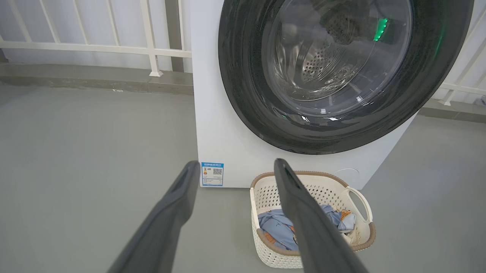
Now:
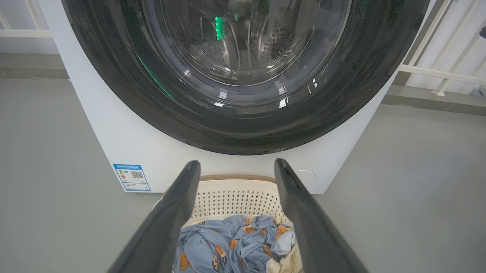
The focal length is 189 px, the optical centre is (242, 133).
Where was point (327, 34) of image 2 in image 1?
[384, 67]
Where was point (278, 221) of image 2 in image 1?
[334, 209]
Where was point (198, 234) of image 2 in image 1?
[272, 219]
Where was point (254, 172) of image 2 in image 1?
[311, 170]
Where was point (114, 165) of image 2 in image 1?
[202, 163]
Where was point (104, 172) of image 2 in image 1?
[175, 171]
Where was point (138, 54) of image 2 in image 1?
[255, 80]
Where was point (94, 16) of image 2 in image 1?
[237, 55]
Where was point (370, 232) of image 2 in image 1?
[402, 220]
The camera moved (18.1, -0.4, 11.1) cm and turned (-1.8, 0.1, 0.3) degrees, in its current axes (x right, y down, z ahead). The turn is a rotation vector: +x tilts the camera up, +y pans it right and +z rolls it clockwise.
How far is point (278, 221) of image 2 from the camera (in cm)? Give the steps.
Match in image 1: (334, 209)
Lens distortion: small
Corrected for the turn = (334, 209) rotated by (1.8, -0.1, -0.3) degrees = (333, 202)
Parallax in x = 333 − 278 = 55 px
Pixels from centre = 333 − 242 = 91 px
Depth = (focal length × move right − pixels from centre × move ahead) / parallax = (189 × 18.1 − 91 × 11.1) / 55 = (3420.9 − 1010.1) / 55 = 2410.8 / 55 = 43.8 cm
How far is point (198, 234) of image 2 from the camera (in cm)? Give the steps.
Match in image 1: (272, 219)
Lens distortion: small
Corrected for the turn = (272, 219) rotated by (1.8, -0.1, -0.3) degrees = (272, 212)
Parallax in x = 272 − 198 = 74 px
Pixels from centre = 272 − 242 = 30 px
Depth = (focal length × move right − pixels from centre × move ahead) / parallax = (189 × 18.1 − 30 × 11.1) / 74 = (3420.9 − 333) / 74 = 3087.9 / 74 = 41.7 cm
